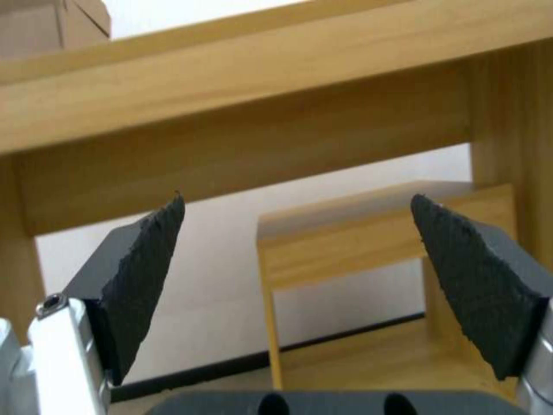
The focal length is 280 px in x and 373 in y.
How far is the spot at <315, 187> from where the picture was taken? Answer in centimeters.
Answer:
108.9 centimeters
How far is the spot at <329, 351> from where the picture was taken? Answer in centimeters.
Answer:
96.8 centimeters
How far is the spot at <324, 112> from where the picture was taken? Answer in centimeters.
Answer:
78.7 centimeters
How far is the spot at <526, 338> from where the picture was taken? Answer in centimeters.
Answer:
7.1 centimeters
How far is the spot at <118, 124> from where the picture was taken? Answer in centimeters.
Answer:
42.4 centimeters
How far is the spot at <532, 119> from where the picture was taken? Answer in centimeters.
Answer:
62.5 centimeters
